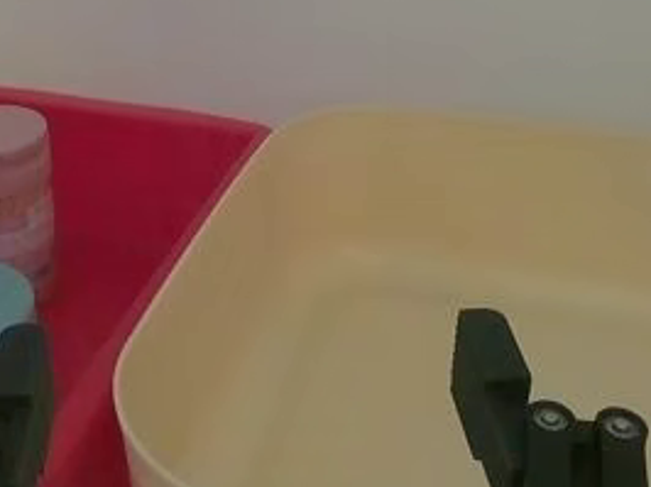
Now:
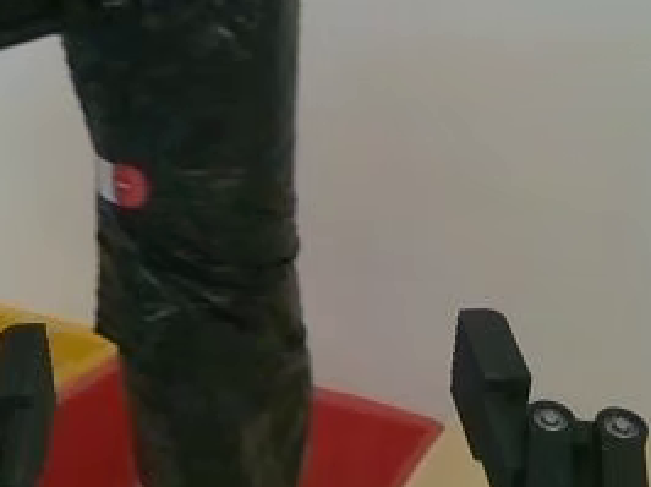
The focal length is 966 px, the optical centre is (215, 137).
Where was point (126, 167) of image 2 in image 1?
moved
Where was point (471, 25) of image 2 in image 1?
out of view
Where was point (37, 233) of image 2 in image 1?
out of view
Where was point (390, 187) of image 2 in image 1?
out of view
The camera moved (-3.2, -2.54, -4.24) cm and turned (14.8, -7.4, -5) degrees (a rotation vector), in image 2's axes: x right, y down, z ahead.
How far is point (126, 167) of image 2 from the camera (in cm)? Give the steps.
In image 1: it moved, so can't triangulate
Depth by eye ≈ 21.7 cm
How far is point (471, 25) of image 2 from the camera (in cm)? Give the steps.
In image 1: out of view, so can't triangulate
Depth by eye ≈ 49.5 cm
